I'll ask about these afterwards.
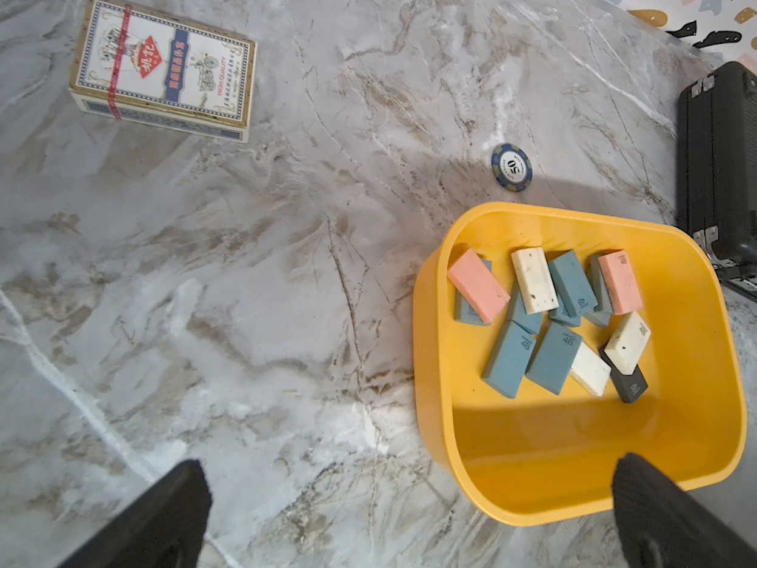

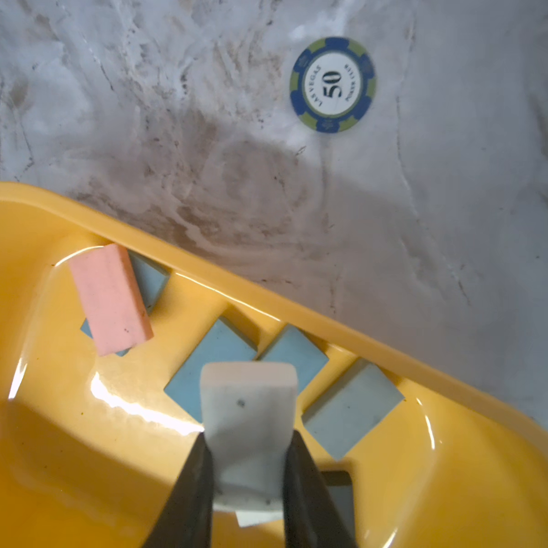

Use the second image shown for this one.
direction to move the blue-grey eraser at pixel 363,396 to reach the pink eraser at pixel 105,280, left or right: left
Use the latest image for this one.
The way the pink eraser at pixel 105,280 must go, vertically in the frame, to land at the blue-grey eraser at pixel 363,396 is down.
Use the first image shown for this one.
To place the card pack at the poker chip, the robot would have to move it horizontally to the right in the image.
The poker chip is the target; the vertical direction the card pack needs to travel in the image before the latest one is down.
